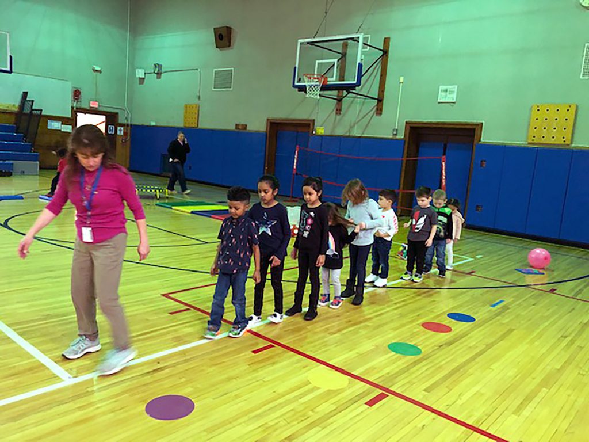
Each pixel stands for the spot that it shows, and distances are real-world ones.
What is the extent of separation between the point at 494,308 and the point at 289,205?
24.5 feet

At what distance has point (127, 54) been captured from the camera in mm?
18859

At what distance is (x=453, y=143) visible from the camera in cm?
1154

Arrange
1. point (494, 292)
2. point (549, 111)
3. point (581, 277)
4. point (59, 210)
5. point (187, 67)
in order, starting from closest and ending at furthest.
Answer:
1. point (59, 210)
2. point (494, 292)
3. point (581, 277)
4. point (549, 111)
5. point (187, 67)

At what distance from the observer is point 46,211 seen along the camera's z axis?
116 inches

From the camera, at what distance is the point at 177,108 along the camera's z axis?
17.6 meters

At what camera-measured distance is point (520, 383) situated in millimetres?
3328

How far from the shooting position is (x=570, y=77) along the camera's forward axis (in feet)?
31.5

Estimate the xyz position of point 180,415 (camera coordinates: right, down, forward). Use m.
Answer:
(-0.62, 1.05, 2.61)

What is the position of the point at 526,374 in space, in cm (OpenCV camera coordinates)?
(168, 111, 349)

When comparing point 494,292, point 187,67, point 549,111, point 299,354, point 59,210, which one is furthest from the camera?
point 187,67

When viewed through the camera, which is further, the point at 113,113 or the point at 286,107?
the point at 113,113

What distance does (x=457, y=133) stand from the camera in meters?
11.4

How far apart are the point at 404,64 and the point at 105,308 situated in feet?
34.9

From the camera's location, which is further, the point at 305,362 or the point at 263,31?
the point at 263,31

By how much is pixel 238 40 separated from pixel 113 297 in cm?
1398

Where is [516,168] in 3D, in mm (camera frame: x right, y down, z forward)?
(4769, -1129, 10297)

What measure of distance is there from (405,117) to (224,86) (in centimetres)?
672

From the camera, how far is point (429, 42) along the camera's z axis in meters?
11.4

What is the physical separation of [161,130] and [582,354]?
16.5m

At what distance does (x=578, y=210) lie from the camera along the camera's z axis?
966cm

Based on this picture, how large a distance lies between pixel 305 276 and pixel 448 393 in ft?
5.12

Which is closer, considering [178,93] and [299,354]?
[299,354]
